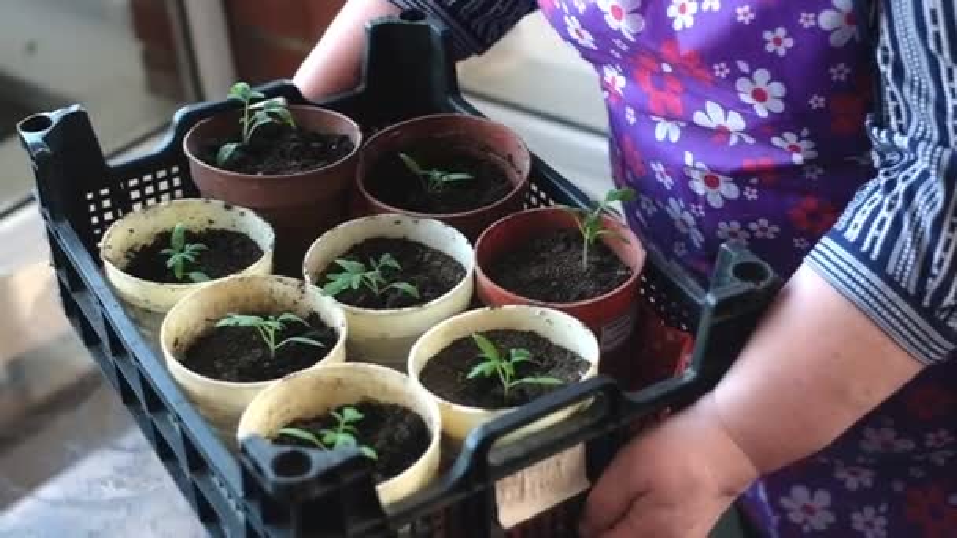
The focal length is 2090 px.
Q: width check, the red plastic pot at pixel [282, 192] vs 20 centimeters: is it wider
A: no
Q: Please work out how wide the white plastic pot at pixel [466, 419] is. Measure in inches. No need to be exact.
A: 4 inches
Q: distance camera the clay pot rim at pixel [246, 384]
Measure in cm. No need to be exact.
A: 101 centimeters
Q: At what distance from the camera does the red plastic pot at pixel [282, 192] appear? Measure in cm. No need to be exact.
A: 114 centimeters
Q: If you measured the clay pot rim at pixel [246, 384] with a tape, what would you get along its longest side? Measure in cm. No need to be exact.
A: 9 centimeters
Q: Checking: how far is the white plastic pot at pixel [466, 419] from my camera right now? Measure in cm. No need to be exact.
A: 99 centimeters
